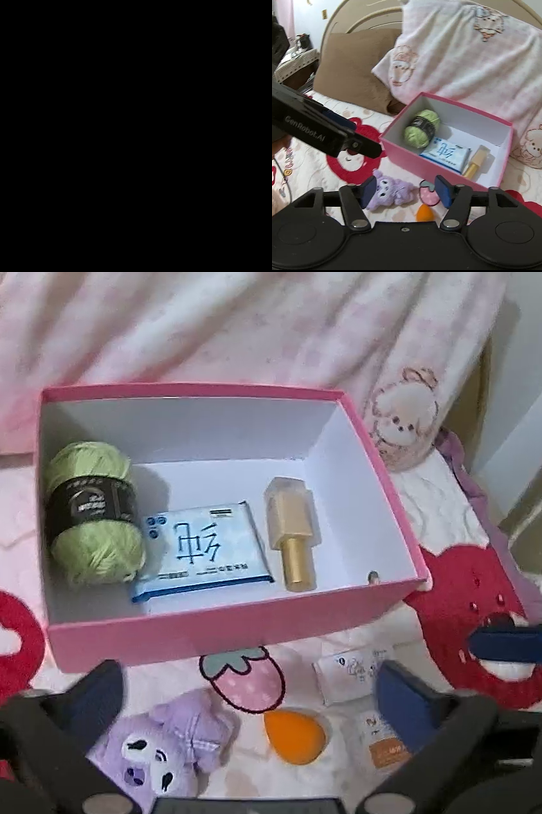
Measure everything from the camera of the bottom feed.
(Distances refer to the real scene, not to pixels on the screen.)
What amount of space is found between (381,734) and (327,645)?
0.099m

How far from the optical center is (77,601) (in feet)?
1.192

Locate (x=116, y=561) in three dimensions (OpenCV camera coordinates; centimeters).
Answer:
(-11.3, 1.4, 34.0)

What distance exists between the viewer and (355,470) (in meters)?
0.447

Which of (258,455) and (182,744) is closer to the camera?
(182,744)

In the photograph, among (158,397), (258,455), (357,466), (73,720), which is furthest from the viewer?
(258,455)

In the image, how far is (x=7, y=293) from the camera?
0.281 metres

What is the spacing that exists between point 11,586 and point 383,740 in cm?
33.3

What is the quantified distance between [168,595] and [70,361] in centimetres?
21.4

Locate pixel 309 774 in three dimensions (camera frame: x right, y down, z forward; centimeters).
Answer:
(3.3, 18.7, 35.7)

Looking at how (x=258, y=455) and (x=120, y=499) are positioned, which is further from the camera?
(x=258, y=455)

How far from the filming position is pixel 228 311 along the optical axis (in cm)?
37.9

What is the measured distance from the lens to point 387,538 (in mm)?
411

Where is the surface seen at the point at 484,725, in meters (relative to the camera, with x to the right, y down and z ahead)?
(0.042, 0.035, 0.082)

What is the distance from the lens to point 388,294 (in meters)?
0.407

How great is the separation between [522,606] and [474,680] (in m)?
0.134

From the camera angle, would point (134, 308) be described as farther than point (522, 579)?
No

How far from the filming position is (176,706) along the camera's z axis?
0.331 meters

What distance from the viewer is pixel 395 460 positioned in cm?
54.9

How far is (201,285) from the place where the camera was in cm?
35.5

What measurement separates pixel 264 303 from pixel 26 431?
23.5 centimetres

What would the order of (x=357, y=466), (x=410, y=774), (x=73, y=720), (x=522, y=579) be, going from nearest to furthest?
1. (x=410, y=774)
2. (x=73, y=720)
3. (x=357, y=466)
4. (x=522, y=579)

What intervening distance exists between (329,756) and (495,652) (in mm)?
222
